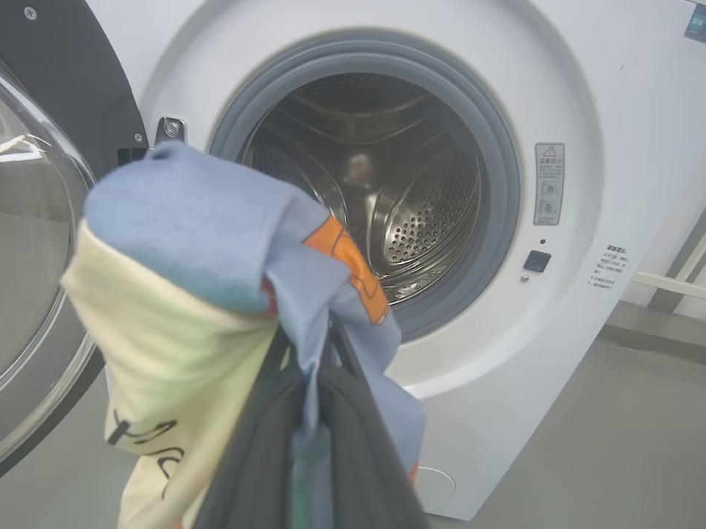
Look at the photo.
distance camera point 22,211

20.7 cm

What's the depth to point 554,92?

31.4 cm

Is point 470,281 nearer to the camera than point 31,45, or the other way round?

Point 31,45

